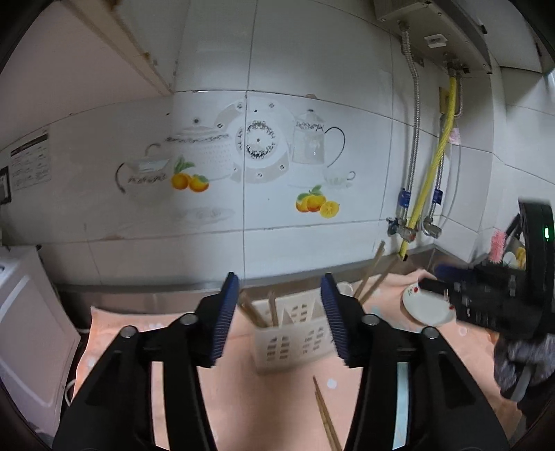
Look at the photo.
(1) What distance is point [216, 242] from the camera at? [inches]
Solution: 15.2
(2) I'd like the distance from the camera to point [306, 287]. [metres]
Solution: 0.461
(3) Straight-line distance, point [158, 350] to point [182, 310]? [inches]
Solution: 15.1
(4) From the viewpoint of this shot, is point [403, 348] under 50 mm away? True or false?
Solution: False.
